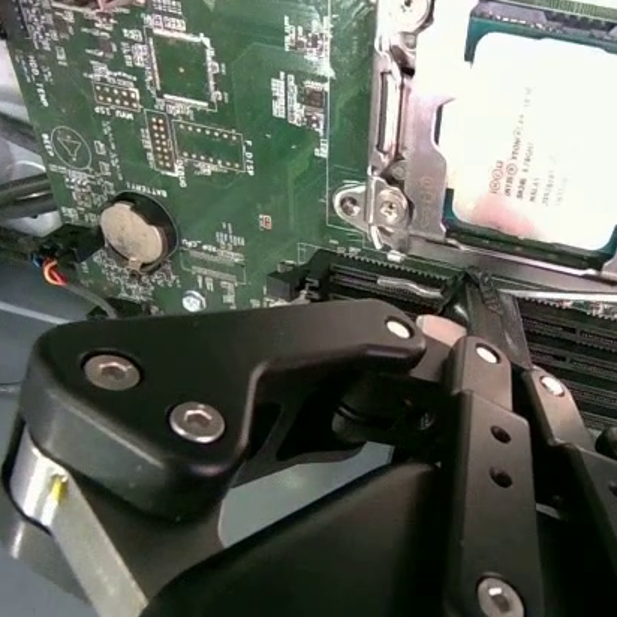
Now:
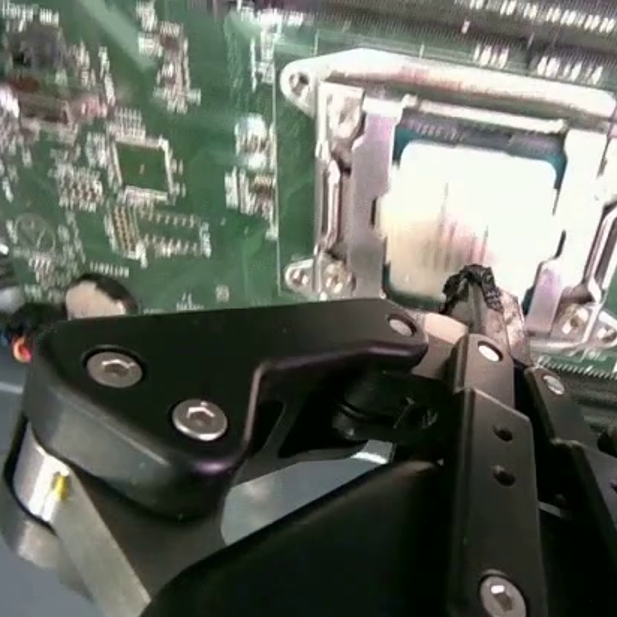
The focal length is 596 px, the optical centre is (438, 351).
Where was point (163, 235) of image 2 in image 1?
[204, 151]
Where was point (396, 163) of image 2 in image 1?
[468, 63]
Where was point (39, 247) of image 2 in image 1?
[75, 163]
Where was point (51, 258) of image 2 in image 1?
[87, 176]
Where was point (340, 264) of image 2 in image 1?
[396, 188]
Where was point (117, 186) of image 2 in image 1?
[155, 90]
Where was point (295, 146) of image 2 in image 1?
[352, 41]
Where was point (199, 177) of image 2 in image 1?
[243, 80]
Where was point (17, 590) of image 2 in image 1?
hidden
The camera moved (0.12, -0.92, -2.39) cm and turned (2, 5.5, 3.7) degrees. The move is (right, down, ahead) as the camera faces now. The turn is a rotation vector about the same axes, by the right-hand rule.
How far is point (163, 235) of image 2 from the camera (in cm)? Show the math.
Same point in image 1: (204, 151)
Lens distortion: small
With the camera's turn undone = (204, 151) rotated by (-2, -5.5, -3.7) degrees = (126, 183)
Parallax in y = 183 - 235 = -52 px
Pixels from centre = 183 - 351 = -168 px
Depth = (focal length * move down - pixels from centre * move ahead) / parallax = (596 * (-0.92) - (-168) * (-2.39)) / (-52) = (-548.32 - 401.52) / (-52) = -949.84 / (-52) = 18.3 cm
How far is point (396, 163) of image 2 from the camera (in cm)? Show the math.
Same point in image 1: (468, 63)
Lens distortion: small
With the camera's turn undone = (468, 63) rotated by (-2, -5.5, -3.7) degrees = (393, 88)
Parallax in y = 88 - 163 = -75 px
Pixels from centre = 88 - 351 = -263 px
Depth = (focal length * move down - pixels from centre * move ahead) / parallax = (596 * (-0.92) - (-263) * (-2.39)) / (-75) = (-548.32 - 628.57) / (-75) = -1176.89 / (-75) = 15.7 cm
